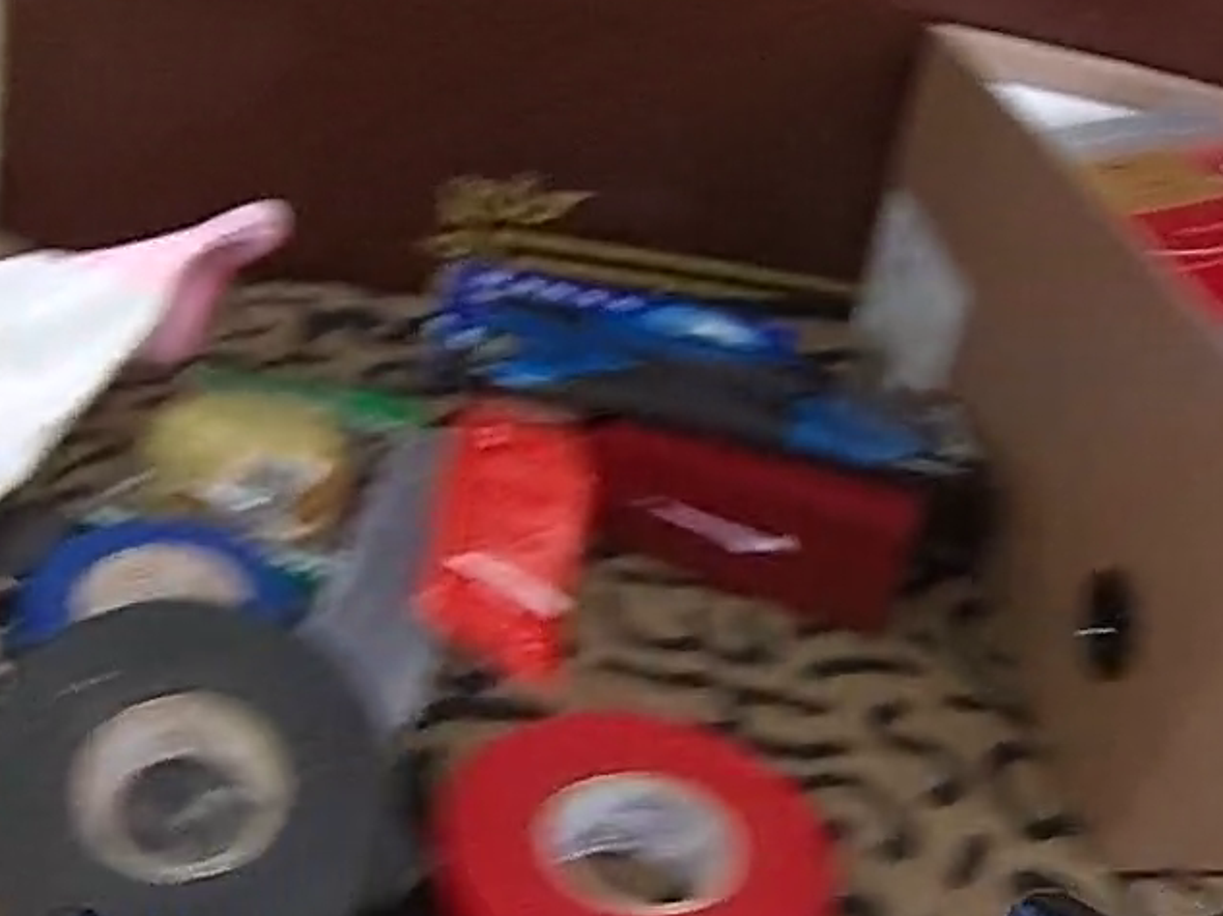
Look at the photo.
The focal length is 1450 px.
### Would it be incorrect to say the red tape roll at (632, 874) sits farther from the lens than the blue packet at (607, 325)?
[A] no
[B] yes
B

### Someone sharing the camera's viewpoint is told to glance toward the black tape roll at (188, 785). With 12 o'clock straight ahead, should they glance nearer 9 o'clock or 3 o'clock?
[A] 9 o'clock
[B] 3 o'clock
A

### If you nudge a selection box from the black tape roll at (188, 785) to the red tape roll at (632, 874) on this image using arrow keys, do you press right or left?
[A] left
[B] right
B

### Moving at the same steady speed straight from the camera, which could the gripper reach first, the blue packet at (607, 325) or the red tape roll at (632, 874)?
[A] the red tape roll
[B] the blue packet
A

### If you read the image row by row starting at the bottom edge, which of the black tape roll at (188, 785) or the blue packet at (607, 325) comes up first?
[A] the blue packet
[B] the black tape roll
B

